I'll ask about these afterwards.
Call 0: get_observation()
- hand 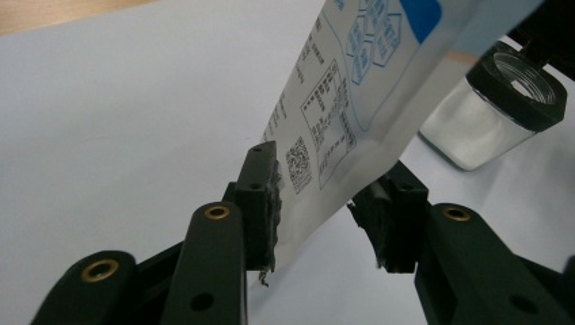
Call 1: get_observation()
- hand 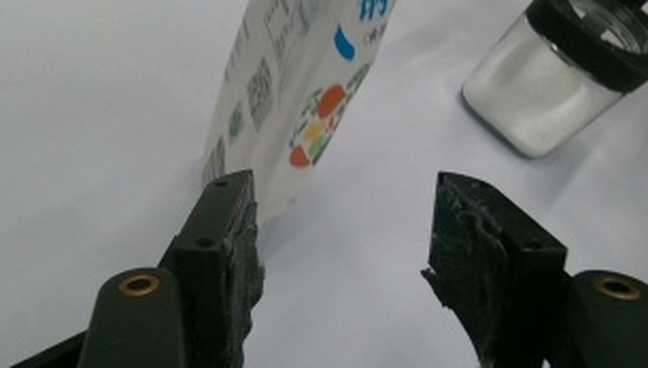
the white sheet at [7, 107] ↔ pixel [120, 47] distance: 64 millimetres
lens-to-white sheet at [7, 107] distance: 191 millimetres
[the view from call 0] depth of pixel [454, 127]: 251 millimetres
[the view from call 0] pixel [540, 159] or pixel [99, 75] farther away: Pixel [540, 159]
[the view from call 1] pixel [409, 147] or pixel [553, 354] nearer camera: Pixel [553, 354]
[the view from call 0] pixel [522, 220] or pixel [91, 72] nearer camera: Pixel [91, 72]
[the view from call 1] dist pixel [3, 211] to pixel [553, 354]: 184 millimetres
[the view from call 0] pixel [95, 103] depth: 190 millimetres
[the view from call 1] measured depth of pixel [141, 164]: 199 millimetres
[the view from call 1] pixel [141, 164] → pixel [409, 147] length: 147 millimetres
